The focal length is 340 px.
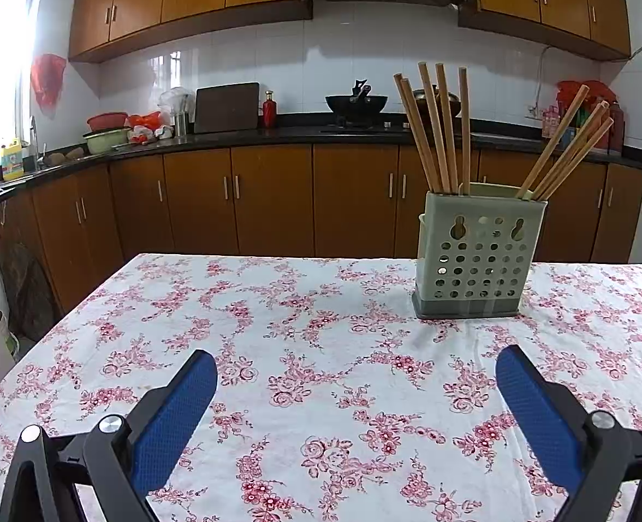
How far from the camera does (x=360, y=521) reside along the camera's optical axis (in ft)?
0.515

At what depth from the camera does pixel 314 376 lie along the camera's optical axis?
28.3 cm

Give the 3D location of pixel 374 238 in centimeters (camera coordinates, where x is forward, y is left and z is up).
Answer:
(154.6, -24.6, 10.6)

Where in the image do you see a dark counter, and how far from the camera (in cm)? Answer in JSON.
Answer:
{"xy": [249, 134], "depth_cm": 156.3}

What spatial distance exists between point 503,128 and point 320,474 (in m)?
2.135

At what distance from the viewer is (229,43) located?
171.9cm

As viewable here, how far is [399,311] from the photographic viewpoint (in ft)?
1.225

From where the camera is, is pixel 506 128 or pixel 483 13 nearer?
pixel 483 13

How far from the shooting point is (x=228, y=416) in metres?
0.239

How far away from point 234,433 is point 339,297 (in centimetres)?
21.7

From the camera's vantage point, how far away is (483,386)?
0.830 feet

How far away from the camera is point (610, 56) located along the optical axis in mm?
1218

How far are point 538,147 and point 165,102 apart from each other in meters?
2.131

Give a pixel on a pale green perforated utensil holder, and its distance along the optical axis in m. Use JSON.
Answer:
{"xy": [475, 257], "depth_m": 0.324}

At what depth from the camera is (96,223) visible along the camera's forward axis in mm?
1455

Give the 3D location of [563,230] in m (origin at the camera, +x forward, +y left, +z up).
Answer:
(1.416, -1.248, 0.156)

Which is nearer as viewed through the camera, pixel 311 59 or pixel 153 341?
pixel 153 341

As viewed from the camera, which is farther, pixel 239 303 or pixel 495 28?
pixel 495 28

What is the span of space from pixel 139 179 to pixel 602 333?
184.3 cm
